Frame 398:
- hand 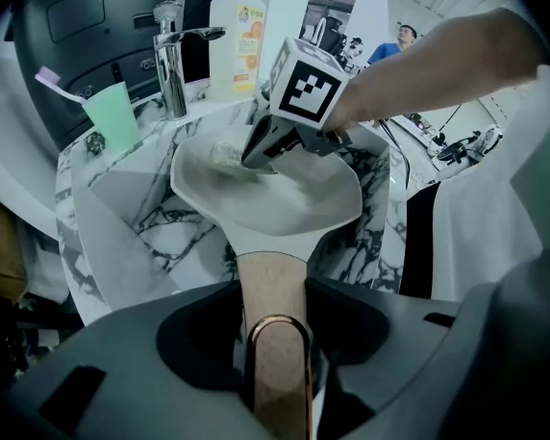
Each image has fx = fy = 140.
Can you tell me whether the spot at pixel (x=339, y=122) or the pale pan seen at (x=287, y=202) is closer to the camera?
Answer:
The spot at pixel (x=339, y=122).
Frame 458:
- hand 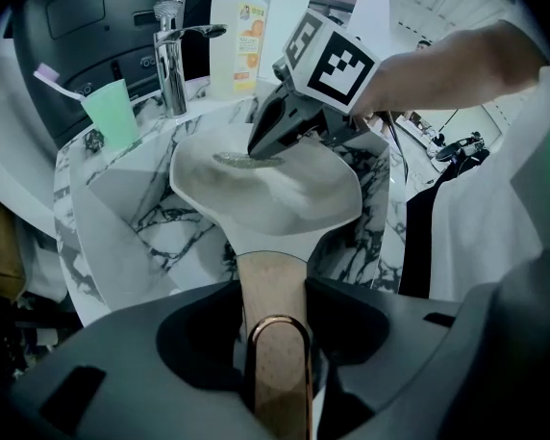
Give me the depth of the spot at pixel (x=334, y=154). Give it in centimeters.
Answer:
28.1cm.
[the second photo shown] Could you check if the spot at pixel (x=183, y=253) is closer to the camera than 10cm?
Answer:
No.
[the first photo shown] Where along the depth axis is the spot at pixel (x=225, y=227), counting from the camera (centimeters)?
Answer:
12.0cm.
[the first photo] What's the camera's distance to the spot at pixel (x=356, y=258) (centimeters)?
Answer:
13.6cm.
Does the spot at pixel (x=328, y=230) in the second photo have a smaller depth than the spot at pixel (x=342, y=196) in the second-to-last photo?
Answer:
Yes.
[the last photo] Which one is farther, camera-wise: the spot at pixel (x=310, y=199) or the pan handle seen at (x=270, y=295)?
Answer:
The spot at pixel (x=310, y=199).
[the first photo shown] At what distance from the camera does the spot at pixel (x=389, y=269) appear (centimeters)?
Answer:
9.9cm.
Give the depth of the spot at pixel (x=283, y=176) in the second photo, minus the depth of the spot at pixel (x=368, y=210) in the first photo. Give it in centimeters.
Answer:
16.4cm.
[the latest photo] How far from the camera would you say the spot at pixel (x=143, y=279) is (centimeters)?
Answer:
18.7cm.
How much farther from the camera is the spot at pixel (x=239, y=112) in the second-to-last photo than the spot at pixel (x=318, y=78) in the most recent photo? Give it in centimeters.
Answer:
19.6cm.
